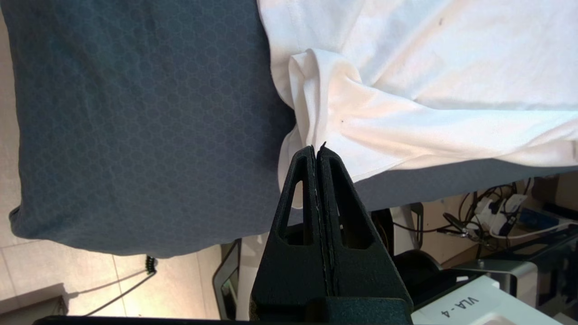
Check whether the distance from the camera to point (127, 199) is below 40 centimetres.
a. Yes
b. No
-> a
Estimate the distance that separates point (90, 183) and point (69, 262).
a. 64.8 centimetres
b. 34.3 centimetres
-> a
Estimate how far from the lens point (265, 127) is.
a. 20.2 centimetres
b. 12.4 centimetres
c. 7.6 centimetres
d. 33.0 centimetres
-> a
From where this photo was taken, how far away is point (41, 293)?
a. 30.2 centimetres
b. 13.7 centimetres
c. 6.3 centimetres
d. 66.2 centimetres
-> d
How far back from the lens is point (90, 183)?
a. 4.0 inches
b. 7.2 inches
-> b
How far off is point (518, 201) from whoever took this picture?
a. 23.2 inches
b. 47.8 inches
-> b
